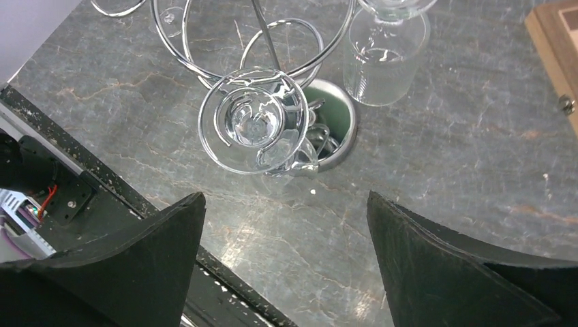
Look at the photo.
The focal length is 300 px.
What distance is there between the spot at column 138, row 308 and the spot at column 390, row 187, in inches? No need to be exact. ~14in
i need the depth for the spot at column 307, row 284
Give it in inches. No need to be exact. It's about 15in away.
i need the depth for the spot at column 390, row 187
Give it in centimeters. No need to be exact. I'd say 39cm.
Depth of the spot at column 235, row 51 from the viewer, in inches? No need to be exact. That's 20in.
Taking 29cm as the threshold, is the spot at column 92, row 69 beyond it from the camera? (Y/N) Y
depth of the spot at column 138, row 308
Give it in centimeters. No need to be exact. 8cm or so.
